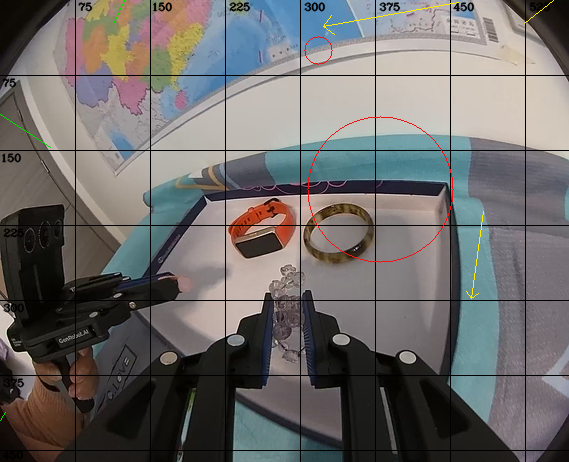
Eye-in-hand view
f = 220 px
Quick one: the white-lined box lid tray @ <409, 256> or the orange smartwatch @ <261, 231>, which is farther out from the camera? The orange smartwatch.
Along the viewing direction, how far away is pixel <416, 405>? Approximately 0.041 m.
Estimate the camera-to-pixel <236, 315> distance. Approximately 0.174 m.
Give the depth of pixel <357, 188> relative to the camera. Approximately 0.179 m.
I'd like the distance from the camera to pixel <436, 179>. Approximately 0.188 m.
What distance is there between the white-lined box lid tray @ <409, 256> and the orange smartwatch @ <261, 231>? Approximately 0.126 m.
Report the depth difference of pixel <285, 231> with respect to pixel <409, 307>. Approximately 0.077 m.
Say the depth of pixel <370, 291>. Approximately 0.144 m.
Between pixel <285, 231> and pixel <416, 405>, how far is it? Approximately 0.175 m.
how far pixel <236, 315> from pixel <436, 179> Approximately 0.243 m.
